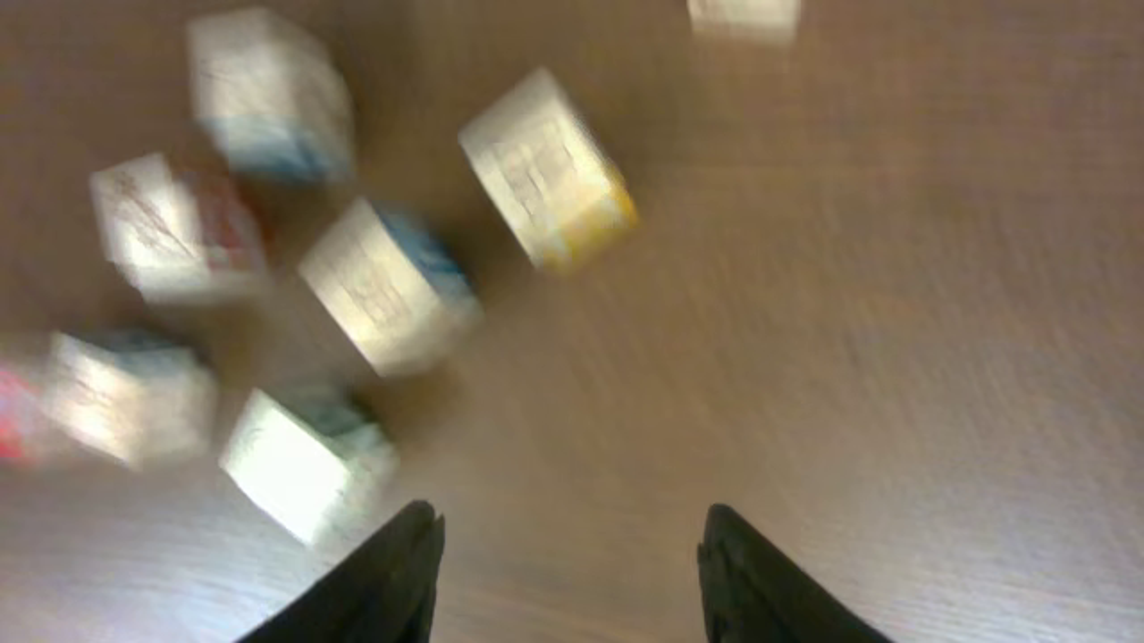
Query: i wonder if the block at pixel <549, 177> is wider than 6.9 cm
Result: No
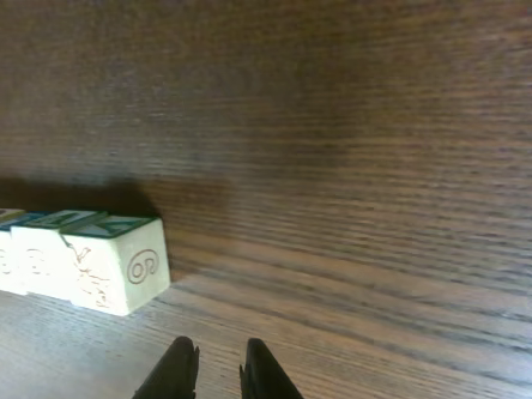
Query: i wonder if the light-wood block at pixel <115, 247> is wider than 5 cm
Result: No
